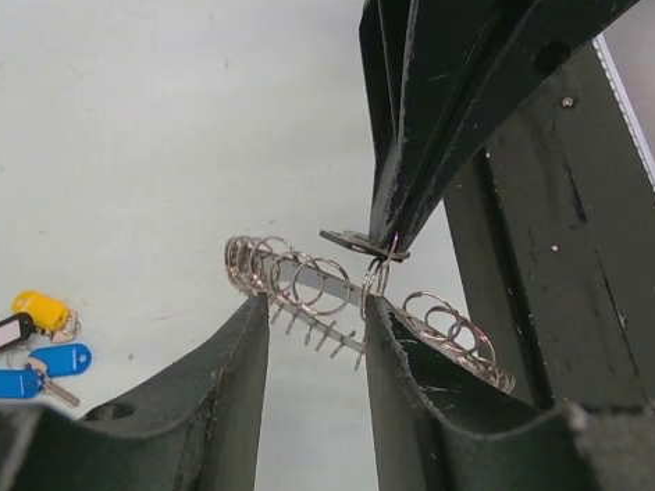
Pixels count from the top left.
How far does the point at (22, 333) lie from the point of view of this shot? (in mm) The point at (22, 333) sits about 390 mm away.
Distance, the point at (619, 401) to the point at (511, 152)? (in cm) Around 19.8 cm.
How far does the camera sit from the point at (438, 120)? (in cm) Depth: 14.3 cm.
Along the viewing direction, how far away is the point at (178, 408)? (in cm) I'd say 7.1 cm.
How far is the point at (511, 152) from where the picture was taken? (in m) 0.435 m or so.
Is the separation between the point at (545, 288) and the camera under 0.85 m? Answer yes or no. yes
